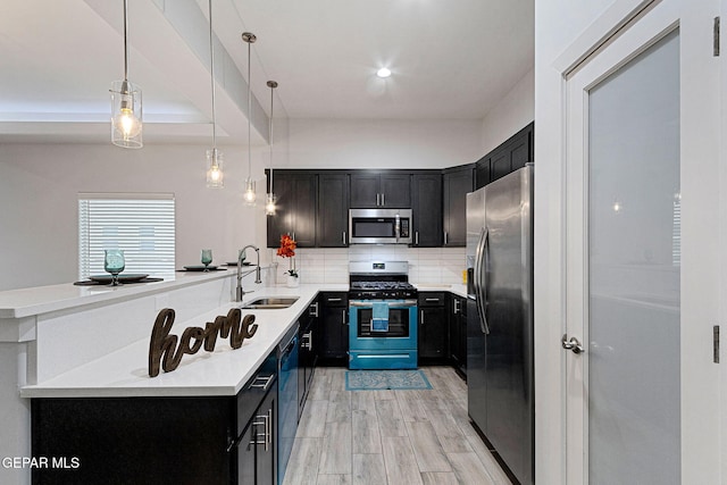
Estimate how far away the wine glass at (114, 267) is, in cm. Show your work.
Endpoints: (114, 248), (114, 286)
Physical size: about 18.0 cm
Size in pixels = 286 - 248 = 38 px
Focal length: about 370 px
Depth = focal length * physical size / size in pixels = 370 * 18.0 / 38 = 175.3 cm
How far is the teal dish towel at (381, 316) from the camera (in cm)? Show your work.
Endpoints: (380, 301), (379, 332)
Physical size: about 35.3 cm
Size in pixels = sqrt((380 - 379)^2 + (332 - 301)^2) = 31 px
Depth = focal length * physical size / size in pixels = 370 * 35.3 / 31 = 421.3 cm
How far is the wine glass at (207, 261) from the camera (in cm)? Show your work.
Endpoints: (206, 249), (206, 271)
Physical size: about 18.0 cm
Size in pixels = 271 - 249 = 22 px
Depth = focal length * physical size / size in pixels = 370 * 18.0 / 22 = 302.7 cm
